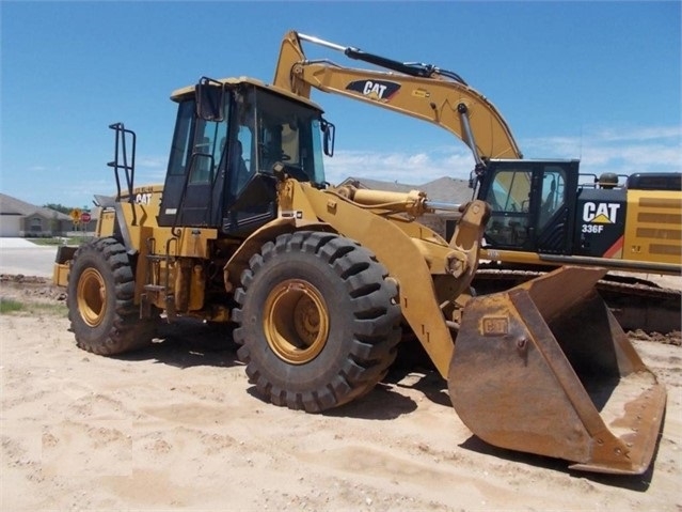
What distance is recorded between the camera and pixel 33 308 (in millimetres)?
9695

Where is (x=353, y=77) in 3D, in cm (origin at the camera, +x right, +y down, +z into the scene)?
(18, -254, 880)

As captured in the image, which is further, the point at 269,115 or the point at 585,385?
the point at 269,115

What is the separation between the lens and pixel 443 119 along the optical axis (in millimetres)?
8961

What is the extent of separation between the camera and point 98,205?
8195 millimetres

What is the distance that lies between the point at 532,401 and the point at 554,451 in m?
0.30

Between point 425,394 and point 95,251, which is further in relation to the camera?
point 95,251

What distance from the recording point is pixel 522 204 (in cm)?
898

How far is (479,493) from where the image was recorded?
3.31 metres

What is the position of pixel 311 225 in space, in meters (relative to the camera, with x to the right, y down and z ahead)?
(-0.25, -0.26, 5.22)

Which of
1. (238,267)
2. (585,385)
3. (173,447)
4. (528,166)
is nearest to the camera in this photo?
(173,447)

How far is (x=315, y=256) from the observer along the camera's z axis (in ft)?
15.3

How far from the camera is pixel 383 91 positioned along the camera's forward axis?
8.89m

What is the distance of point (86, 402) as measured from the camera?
480 centimetres

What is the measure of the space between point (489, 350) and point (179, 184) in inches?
161

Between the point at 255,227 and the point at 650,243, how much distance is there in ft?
18.6

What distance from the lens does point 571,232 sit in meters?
8.76

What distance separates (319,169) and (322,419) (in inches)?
132

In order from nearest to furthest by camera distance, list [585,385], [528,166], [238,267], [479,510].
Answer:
[479,510] < [585,385] < [238,267] < [528,166]

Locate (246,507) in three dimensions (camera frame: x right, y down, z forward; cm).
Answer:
(-48, 128, 316)

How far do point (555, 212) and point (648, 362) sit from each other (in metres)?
2.57

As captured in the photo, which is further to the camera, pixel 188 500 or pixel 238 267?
pixel 238 267

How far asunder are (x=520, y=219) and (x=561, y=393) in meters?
5.84
